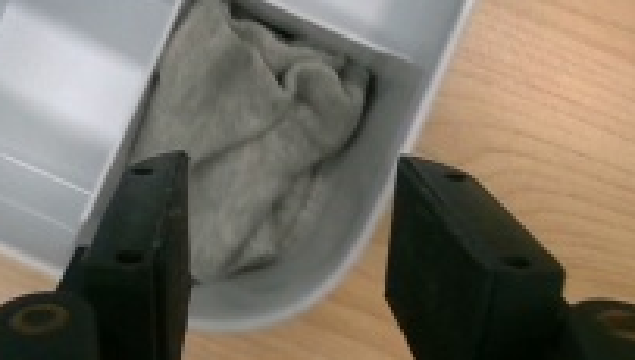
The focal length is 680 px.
Q1. Could you figure out which of pixel <611, 123> and pixel <273, 48> is farther away? Tell me briefly.
A1. I think pixel <611, 123>.

Q2. How far away does pixel <448, 114> sit from the point where this was shot? Tell me briefly.
A2. Depth: 234 mm.

Q3. So how far away from us is pixel <420, 61> in this picture? Tell me briefly.
A3. I'd say 174 mm.

Q4. From where this photo was taken, how far away is pixel <558, 239>? Tell me briefly.
A4. I'd say 239 mm.

Q5. Along the viewing direction, how far away is pixel <129, 183>? Tell me briefly.
A5. Around 93 mm.

Q6. Not the pixel distance, the real one: how far is pixel <558, 239> from pixel <129, 183>? Tell me briefly.
A6. Looks like 182 mm.

Q7. For this image, determine the depth of pixel <323, 255>. Tell me briefly.
A7. Somewhere near 169 mm.

